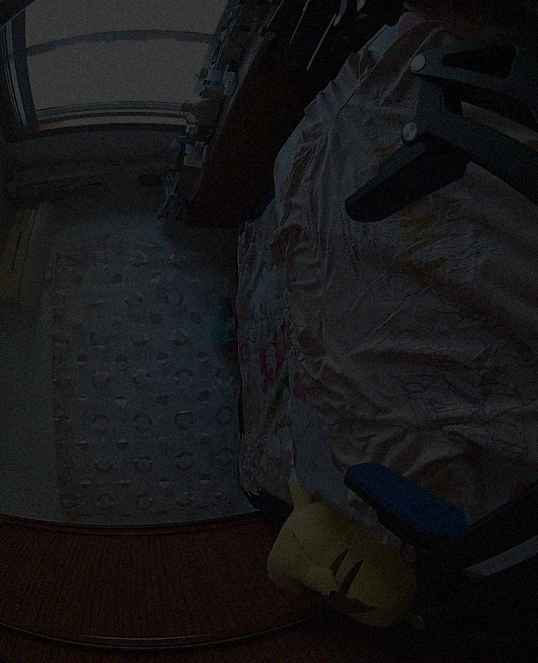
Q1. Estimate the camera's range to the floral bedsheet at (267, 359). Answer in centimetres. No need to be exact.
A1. 123 cm

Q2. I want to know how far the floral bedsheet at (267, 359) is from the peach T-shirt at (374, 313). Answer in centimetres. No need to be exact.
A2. 94 cm

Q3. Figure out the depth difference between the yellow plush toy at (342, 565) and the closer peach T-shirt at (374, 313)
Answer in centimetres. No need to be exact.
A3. 10 cm

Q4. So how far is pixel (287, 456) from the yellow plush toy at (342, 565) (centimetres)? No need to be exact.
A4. 59 cm

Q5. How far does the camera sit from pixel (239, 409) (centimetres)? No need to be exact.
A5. 160 cm

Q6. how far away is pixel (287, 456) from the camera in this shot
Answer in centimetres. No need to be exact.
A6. 99 cm

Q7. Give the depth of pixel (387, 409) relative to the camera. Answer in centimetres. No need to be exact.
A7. 28 cm

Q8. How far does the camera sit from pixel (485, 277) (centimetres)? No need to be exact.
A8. 17 cm

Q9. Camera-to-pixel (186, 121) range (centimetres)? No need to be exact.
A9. 151 cm

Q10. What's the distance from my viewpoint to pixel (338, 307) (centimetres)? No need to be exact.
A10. 37 cm

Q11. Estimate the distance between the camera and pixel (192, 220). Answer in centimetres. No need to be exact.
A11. 215 cm

